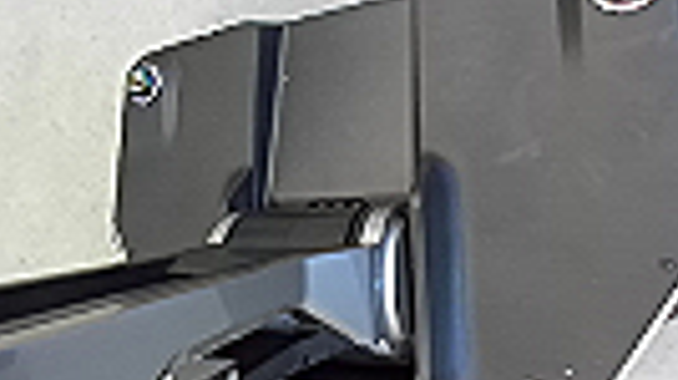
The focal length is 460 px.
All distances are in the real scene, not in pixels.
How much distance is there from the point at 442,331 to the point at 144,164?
43.1cm

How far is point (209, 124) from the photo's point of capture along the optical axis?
0.556 m

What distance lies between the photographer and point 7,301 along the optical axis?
0.209 metres

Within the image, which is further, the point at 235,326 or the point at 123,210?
the point at 123,210

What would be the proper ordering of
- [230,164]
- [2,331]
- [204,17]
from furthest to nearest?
[204,17]
[230,164]
[2,331]

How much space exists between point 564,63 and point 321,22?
0.288 meters

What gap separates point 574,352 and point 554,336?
0.017m

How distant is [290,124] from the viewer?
21.51 inches

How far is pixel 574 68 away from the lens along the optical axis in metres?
0.395

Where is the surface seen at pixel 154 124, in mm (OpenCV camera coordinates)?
(-245, -88, 594)

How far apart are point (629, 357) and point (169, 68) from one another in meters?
0.575

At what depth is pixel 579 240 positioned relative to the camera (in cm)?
37.7

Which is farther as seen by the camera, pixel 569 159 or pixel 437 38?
pixel 437 38

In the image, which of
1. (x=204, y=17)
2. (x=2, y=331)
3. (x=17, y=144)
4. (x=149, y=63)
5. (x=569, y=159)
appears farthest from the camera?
(x=17, y=144)

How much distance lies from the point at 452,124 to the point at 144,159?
0.402m

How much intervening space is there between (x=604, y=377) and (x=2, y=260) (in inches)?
48.61

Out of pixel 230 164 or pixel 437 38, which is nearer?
pixel 437 38

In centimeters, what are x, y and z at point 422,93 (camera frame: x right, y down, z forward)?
(8.0, -9.3, 44.2)

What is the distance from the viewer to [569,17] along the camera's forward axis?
0.399m

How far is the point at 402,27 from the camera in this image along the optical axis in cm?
50.7

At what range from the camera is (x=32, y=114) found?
1114 millimetres

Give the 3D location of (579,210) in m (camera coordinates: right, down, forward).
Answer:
(0.195, 0.016, 0.381)

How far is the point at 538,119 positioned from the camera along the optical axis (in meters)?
0.402
